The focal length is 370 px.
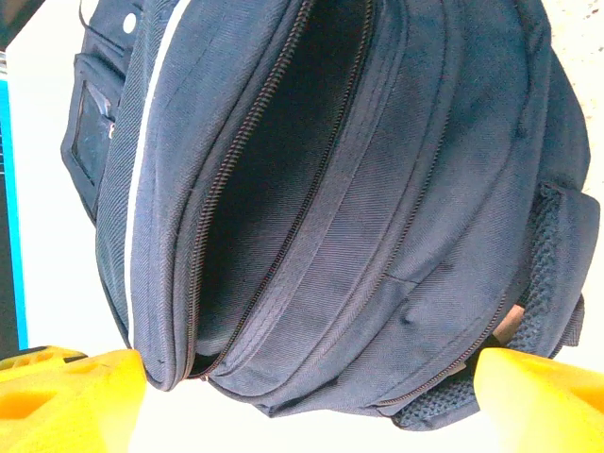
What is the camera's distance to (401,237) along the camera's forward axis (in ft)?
0.464

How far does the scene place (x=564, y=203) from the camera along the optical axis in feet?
0.506

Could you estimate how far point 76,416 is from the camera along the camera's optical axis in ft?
0.223

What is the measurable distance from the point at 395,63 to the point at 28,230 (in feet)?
2.268

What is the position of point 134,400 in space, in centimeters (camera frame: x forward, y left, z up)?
(9.0, 4.1, -4.2)

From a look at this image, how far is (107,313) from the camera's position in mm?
467

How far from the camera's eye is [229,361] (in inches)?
6.30

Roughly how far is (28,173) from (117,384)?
681 mm

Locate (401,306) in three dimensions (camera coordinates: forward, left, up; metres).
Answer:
(0.160, -0.042, -0.033)

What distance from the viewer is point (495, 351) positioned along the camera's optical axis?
0.280ft

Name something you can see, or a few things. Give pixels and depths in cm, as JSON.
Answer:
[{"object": "open pocket", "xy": [275, 169], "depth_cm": 13.5}]

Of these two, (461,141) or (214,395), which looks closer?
(461,141)

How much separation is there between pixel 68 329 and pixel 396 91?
584 millimetres

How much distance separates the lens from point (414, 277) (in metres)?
0.153

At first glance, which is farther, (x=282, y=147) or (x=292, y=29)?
(x=282, y=147)

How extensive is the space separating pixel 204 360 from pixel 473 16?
180 millimetres

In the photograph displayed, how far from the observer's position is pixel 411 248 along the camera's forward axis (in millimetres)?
146

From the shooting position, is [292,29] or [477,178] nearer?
[292,29]
